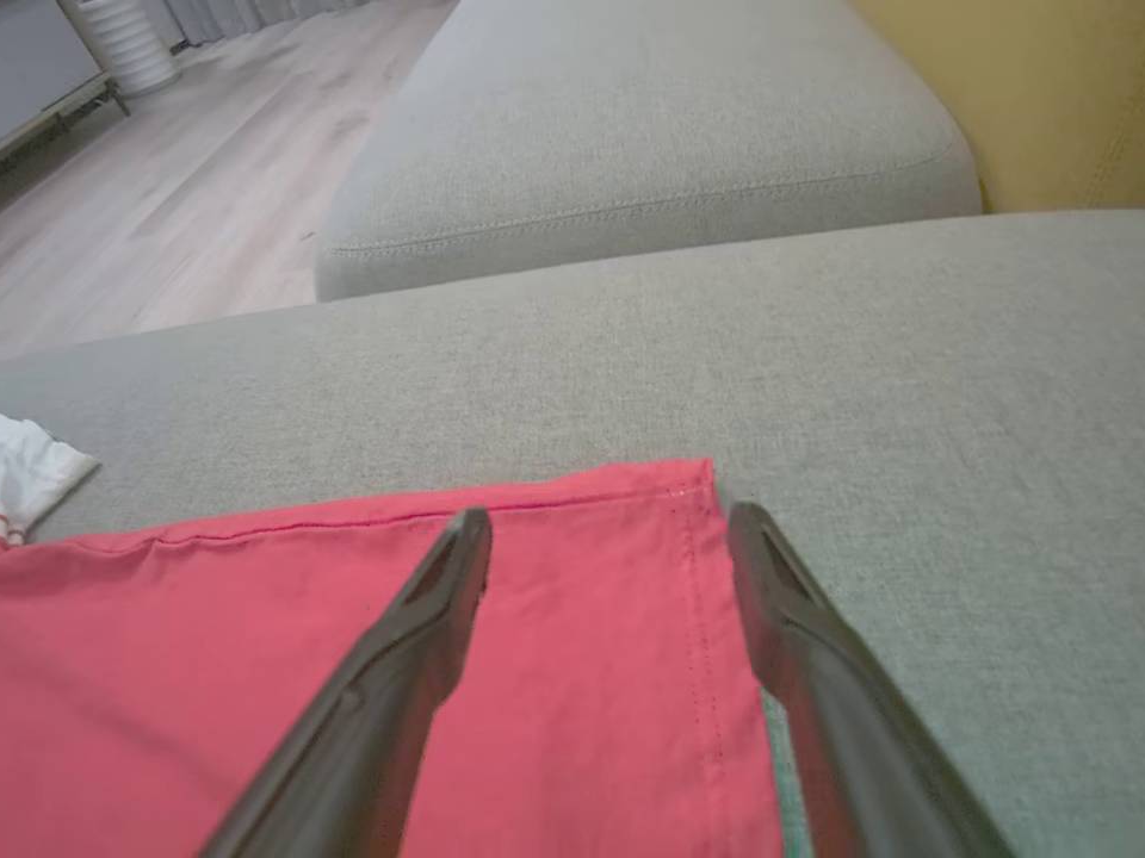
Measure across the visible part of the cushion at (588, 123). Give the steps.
Physical size ≈ 49.2 cm
Opposite edges: (361, 154), (920, 79)
Apparent size = √((920 − 361)² + (154 − 79)²) = 564 px
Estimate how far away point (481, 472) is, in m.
0.216
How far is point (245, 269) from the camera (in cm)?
121.9
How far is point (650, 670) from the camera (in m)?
0.161
